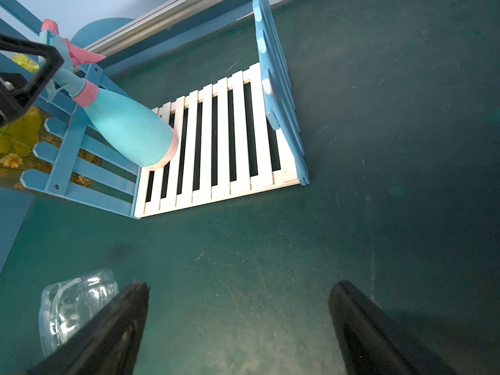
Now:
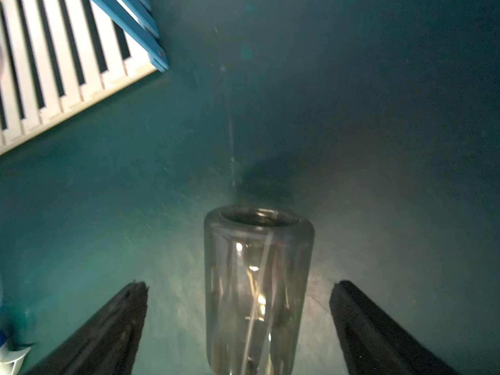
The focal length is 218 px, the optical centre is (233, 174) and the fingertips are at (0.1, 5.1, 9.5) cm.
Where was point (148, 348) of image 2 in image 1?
out of view
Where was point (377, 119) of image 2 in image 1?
out of view
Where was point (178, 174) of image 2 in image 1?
[306, 291]
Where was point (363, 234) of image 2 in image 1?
out of view
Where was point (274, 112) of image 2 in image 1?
[431, 261]
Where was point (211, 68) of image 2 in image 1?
[354, 195]
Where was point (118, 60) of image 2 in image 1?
[269, 170]
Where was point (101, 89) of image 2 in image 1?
[248, 189]
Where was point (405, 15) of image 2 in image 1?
out of view
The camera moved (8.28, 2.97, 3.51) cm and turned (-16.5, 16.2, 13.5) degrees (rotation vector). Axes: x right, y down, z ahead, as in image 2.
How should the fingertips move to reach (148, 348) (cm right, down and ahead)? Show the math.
Match in image 1: out of view, so can't triangulate
Depth ≈ 23.1 cm
Right of the camera ≈ -9.1 cm
Down from the camera ≈ 17.3 cm
Offset = (right, down, depth) − fingertips = (-9.1, 17.3, 23.1) − (0.1, 5.1, 9.5) = (-9.2, 12.2, 13.6) cm
Between the fingers? no
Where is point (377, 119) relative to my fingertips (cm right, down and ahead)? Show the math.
Match in image 1: out of view, so can't triangulate
Depth ≈ 19.6 cm
Right of the camera ≈ 12.9 cm
Down from the camera ≈ -4.6 cm
Offset = (right, down, depth) − fingertips = (12.9, -4.6, 19.6) − (0.1, 5.1, 9.5) = (12.8, -9.7, 10.1) cm
Between the fingers? no
